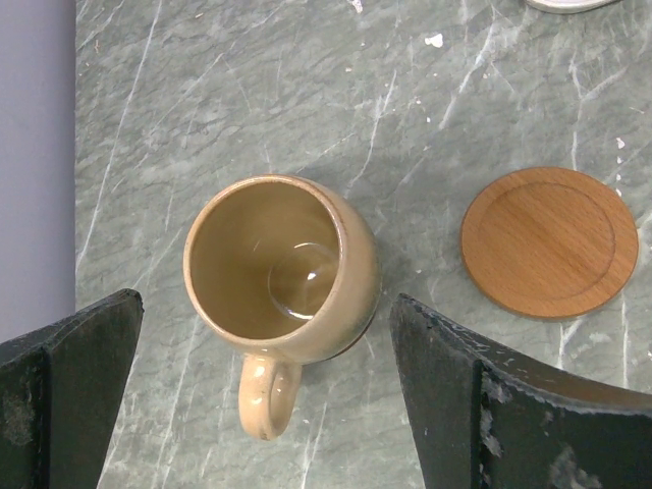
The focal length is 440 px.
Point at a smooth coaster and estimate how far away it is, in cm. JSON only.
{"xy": [549, 243], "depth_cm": 25.0}
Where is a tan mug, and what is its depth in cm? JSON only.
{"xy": [282, 271], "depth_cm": 29.0}
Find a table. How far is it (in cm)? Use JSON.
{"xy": [462, 102], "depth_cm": 29.4}
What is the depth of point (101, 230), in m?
0.375
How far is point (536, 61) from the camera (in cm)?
28.3
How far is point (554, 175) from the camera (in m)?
0.257
